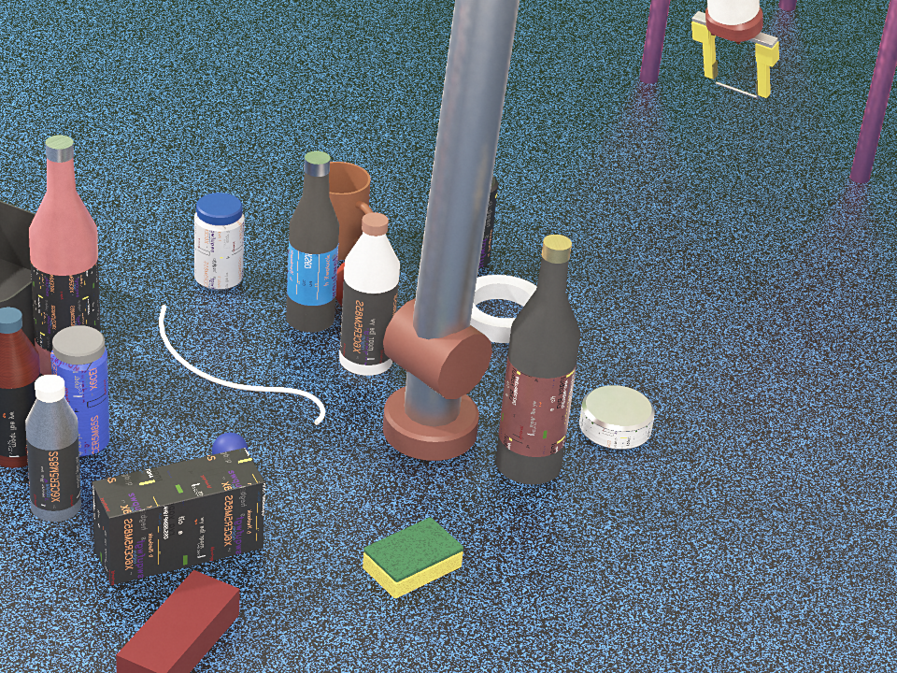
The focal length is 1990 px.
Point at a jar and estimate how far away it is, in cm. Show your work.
Pixel: (84, 382)
Edges: (77, 325), (83, 455)
Size in the image = sqrt((83 - 77)^2 + (455 - 325)^2) = 130 px
Physical size ≈ 14.9 cm
Distance = focal length * physical size / size in the image = 1990 * 14.9 / 130 = 228.1 cm
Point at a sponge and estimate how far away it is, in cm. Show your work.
Pixel: (412, 557)
Edges: (373, 576), (453, 537)
Size in the image = sqrt((453 - 373)^2 + (576 - 537)^2) = 89 px
Physical size ≈ 9.6 cm
Distance = focal length * physical size / size in the image = 1990 * 9.6 / 89 = 214.7 cm
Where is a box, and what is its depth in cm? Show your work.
Pixel: (177, 515)
Edges: (93, 535), (263, 497)
Size in the image = sqrt((263 - 93)^2 + (535 - 497)^2) = 174 px
Physical size ≈ 18.0 cm
Distance = focal length * physical size / size in the image = 1990 * 18.0 / 174 = 205.9 cm
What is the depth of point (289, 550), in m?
2.116
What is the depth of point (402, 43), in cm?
306.6
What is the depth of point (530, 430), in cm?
219.0
